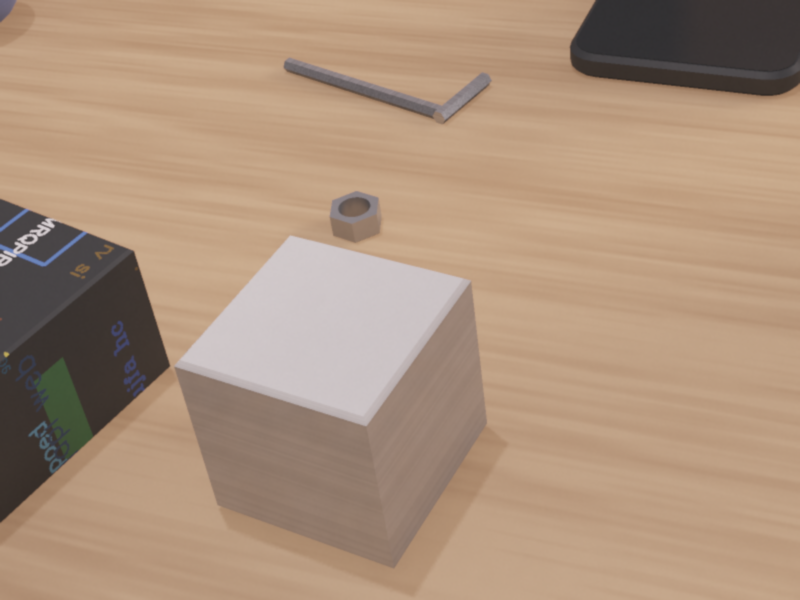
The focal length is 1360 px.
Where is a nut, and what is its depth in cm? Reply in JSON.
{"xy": [355, 216], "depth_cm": 37.5}
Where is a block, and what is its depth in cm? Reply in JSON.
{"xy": [338, 396], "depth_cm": 25.8}
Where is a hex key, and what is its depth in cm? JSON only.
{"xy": [389, 94], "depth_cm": 41.4}
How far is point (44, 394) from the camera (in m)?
0.303
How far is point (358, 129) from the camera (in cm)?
40.9
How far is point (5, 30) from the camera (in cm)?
48.4
